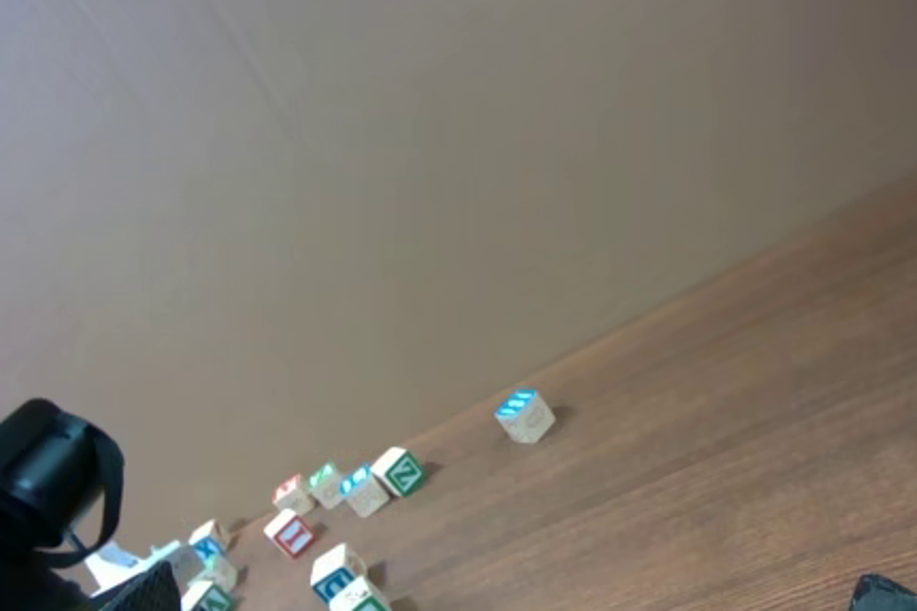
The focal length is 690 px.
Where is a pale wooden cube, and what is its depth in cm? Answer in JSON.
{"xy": [337, 567], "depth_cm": 49.3}
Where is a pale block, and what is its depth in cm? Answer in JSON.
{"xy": [364, 494], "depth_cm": 60.0}
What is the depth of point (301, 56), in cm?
54.7
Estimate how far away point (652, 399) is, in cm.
49.8
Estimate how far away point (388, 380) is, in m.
0.674
